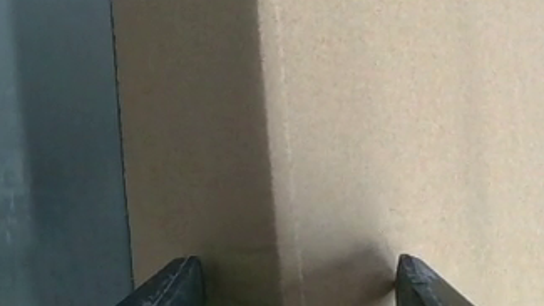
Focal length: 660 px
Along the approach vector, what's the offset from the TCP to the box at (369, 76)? About 3.2 centimetres, forward only.
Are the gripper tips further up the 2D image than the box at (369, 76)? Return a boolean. False.
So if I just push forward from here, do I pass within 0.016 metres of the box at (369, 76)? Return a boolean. false
